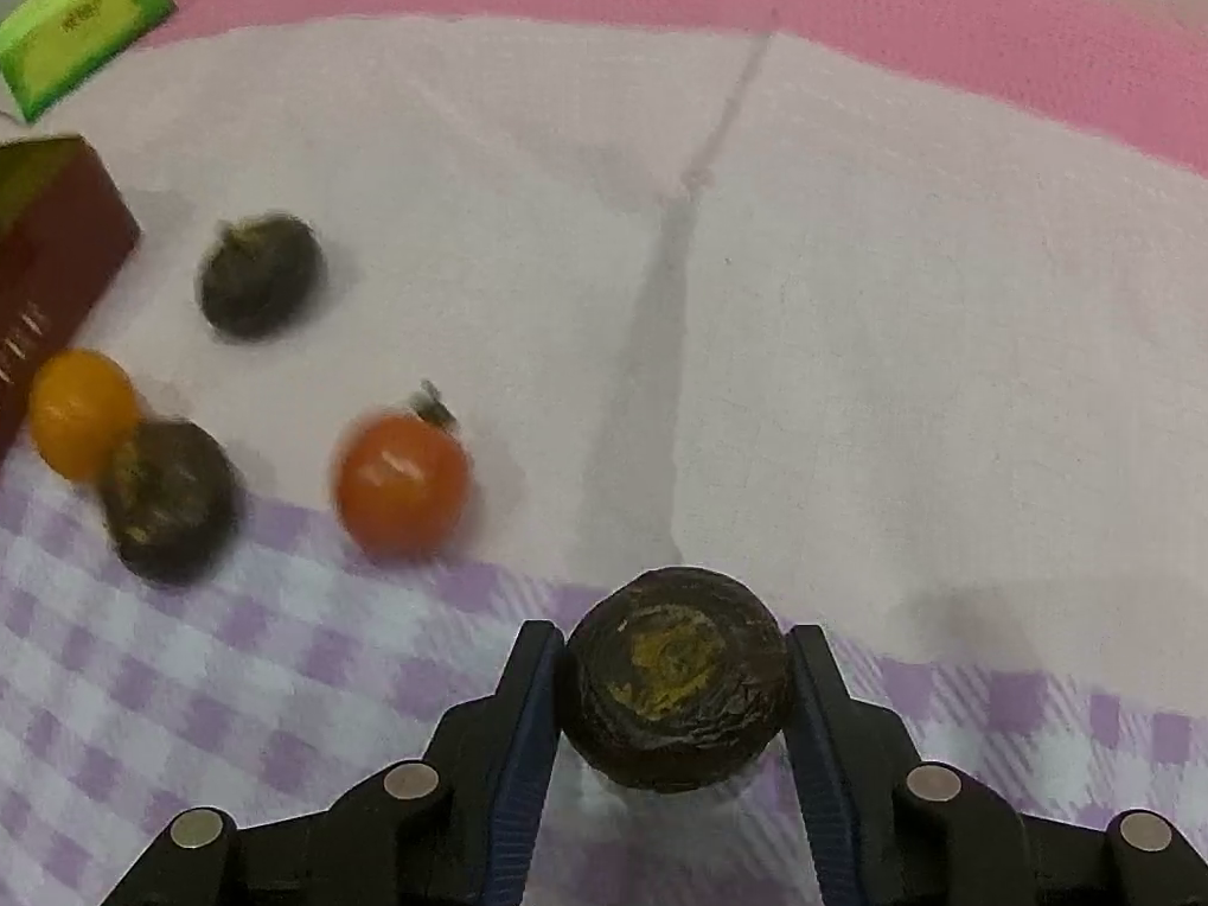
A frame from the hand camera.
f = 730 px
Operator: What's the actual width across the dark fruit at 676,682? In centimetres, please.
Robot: 3.7
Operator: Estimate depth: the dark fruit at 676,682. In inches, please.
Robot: 4.1
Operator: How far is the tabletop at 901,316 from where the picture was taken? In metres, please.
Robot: 0.196
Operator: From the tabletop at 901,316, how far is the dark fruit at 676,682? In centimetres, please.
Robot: 13.4
